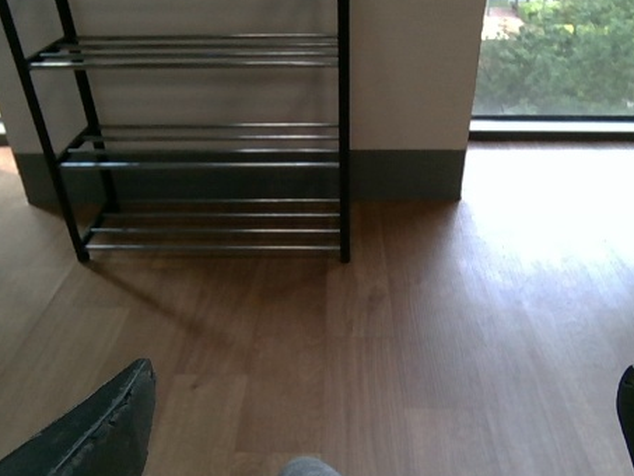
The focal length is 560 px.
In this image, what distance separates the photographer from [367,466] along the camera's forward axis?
2.084 feet

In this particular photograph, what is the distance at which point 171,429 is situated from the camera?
2.255ft

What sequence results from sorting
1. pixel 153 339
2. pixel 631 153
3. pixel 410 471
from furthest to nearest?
pixel 631 153 > pixel 153 339 > pixel 410 471

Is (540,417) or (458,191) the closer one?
(540,417)

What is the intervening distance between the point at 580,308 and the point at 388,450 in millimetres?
413

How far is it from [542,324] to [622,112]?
0.927 m

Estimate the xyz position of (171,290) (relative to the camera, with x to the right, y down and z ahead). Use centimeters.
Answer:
(-23.6, 8.6, 91.5)

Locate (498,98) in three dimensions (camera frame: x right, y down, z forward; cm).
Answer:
(48.1, -36.7, 145.8)

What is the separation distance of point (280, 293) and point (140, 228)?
1.155 feet

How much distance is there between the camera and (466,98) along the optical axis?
1.042 metres

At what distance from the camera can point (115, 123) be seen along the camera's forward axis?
3.717ft

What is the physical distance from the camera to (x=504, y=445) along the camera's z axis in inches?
25.69

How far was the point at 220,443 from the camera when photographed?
26.35 inches

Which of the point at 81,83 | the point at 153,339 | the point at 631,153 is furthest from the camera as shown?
the point at 631,153

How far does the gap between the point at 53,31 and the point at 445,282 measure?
2.667 ft

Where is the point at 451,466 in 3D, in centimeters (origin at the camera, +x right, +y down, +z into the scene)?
(15.6, 26.6, 63.1)

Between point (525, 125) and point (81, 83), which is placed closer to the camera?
point (81, 83)

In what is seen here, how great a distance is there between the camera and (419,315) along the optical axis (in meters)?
0.850

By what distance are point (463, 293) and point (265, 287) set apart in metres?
0.324

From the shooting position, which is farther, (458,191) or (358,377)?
(458,191)

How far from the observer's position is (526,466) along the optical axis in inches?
24.71

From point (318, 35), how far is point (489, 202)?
480mm

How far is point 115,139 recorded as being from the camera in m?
1.130
